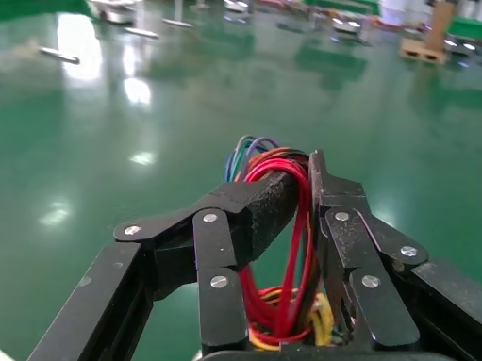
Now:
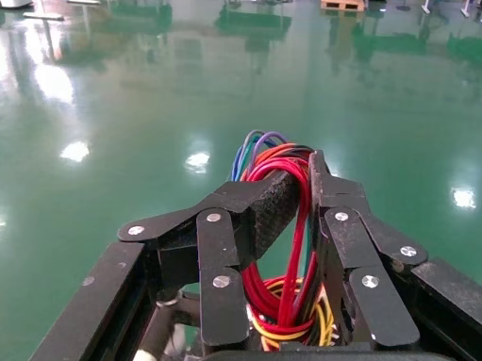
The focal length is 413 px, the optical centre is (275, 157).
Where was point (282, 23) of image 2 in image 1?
[359, 65]
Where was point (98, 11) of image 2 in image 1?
[189, 34]
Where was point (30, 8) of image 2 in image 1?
[132, 24]
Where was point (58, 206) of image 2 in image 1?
[126, 207]
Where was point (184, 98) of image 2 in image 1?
[254, 124]
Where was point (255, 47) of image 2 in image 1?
[328, 85]
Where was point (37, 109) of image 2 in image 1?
[121, 116]
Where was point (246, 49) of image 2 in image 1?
[319, 86]
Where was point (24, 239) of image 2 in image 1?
[92, 231]
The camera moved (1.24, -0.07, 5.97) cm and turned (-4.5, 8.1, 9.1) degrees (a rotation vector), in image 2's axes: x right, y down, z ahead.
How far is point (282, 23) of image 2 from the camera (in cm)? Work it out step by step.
Same point in image 1: (359, 65)
Lens distortion: small
Without the rotation = (359, 65) rotated by (4.5, -8.1, -9.1) degrees = (283, 24)
Parallax in x = 283 - 282 = 1 px, too small to triangulate
Depth ≈ 523.2 cm
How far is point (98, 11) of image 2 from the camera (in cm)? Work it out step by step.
Same point in image 1: (189, 34)
Lens distortion: small
Without the rotation = (189, 34) rotated by (4.5, -8.1, -9.1) degrees = (100, 13)
Parallax in x = 100 - 98 = 2 px, too small to triangulate
Depth ≈ 512.2 cm
